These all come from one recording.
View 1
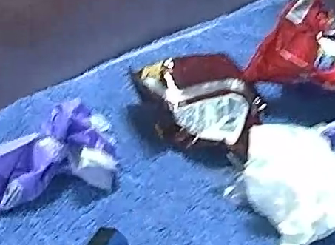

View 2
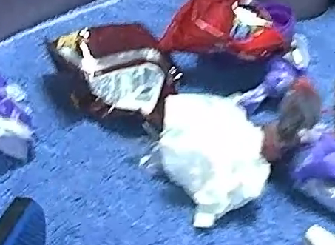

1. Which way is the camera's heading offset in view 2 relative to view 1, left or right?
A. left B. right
B.
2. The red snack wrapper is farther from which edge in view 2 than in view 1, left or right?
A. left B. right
B.
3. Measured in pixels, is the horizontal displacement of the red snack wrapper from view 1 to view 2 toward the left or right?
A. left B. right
A.
